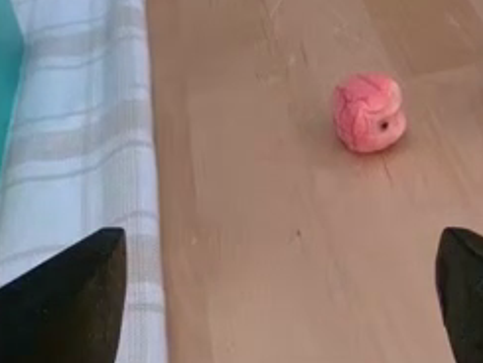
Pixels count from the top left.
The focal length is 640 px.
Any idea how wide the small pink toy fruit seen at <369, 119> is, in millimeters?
about 26 millimeters
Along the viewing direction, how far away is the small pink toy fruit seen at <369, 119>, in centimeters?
about 23.9 centimeters
